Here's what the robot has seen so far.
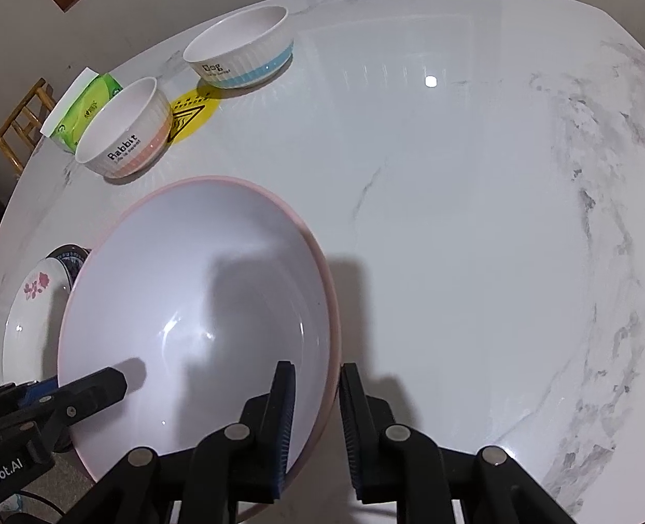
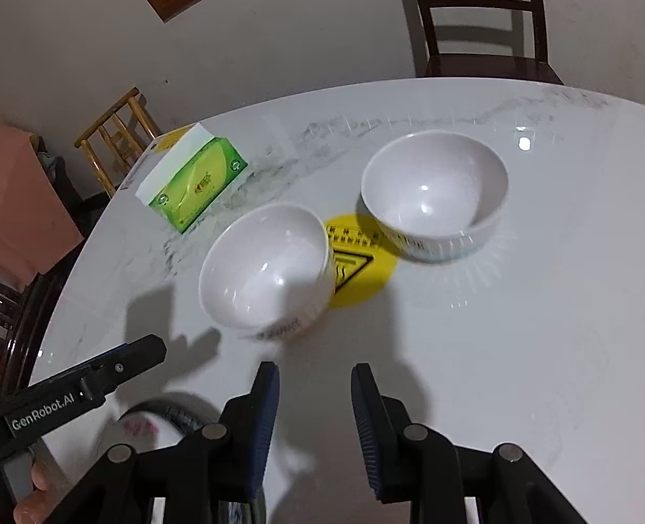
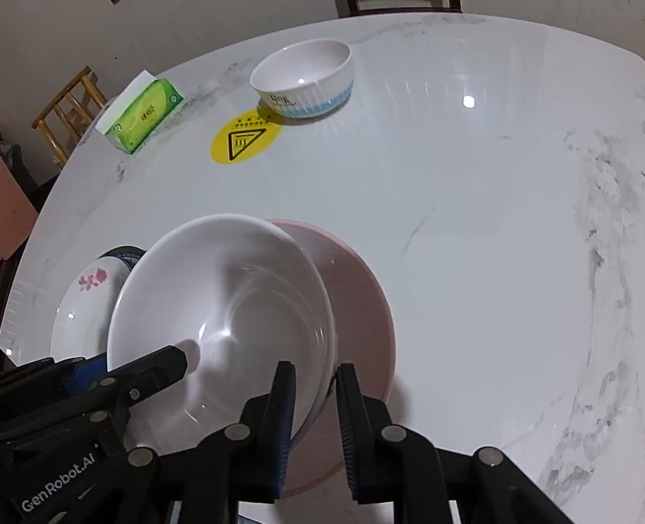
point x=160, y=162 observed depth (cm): 39.8
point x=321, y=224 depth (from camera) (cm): 27.0
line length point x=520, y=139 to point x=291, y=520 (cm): 38.5
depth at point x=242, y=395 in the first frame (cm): 16.3
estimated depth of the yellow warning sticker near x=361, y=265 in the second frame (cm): 27.6
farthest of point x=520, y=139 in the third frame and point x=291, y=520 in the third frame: point x=520, y=139 in the third frame
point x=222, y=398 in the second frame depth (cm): 25.5
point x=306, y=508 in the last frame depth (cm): 17.5
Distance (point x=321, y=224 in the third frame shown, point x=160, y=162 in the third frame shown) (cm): 28.4
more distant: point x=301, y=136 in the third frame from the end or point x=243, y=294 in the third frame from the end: point x=301, y=136 in the third frame from the end
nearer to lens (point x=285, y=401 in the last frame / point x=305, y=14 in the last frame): point x=285, y=401 in the last frame
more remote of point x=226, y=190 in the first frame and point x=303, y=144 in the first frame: point x=303, y=144 in the first frame
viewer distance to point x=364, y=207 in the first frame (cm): 20.2
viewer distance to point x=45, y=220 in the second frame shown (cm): 149.5
